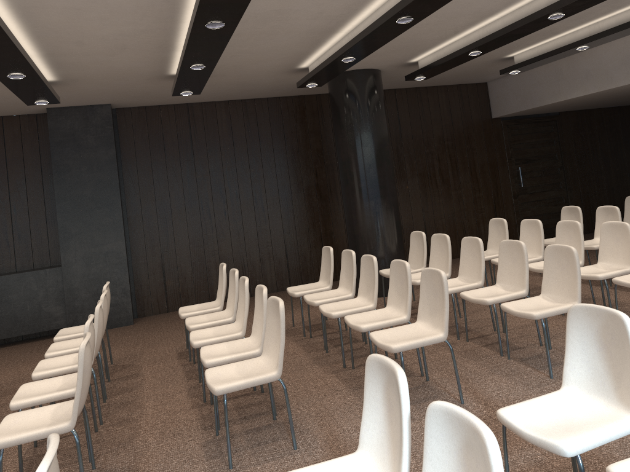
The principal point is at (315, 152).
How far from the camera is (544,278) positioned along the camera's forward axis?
4551 millimetres

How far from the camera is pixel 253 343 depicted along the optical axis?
422cm

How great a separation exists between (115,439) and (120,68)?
144 inches

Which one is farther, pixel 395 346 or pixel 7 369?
pixel 7 369

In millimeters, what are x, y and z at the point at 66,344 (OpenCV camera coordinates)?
(-2288, 1768, 4970)

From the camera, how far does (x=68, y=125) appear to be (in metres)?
7.56

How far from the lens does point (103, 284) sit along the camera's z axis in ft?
24.6

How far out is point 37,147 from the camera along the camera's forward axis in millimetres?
7768

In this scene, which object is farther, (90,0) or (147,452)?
(90,0)

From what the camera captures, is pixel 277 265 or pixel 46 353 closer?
pixel 46 353

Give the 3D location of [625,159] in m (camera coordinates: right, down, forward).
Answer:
(6.40, 0.14, 11.12)

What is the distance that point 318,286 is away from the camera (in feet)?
20.7

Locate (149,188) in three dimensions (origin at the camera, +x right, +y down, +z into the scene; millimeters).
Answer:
(-2516, 540, 8183)

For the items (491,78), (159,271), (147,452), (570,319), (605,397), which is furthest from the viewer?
(491,78)

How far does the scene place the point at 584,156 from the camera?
10799mm

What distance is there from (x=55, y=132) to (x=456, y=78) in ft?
21.1

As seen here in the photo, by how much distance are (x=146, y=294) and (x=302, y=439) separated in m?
5.13

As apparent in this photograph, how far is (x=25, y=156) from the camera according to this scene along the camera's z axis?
304 inches

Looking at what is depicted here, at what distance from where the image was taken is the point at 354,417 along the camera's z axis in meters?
3.74

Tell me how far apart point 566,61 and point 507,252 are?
4.54 meters

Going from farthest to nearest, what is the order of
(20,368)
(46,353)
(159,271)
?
(159,271), (20,368), (46,353)

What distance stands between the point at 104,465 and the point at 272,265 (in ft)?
17.1

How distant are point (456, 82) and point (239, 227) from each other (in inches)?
184
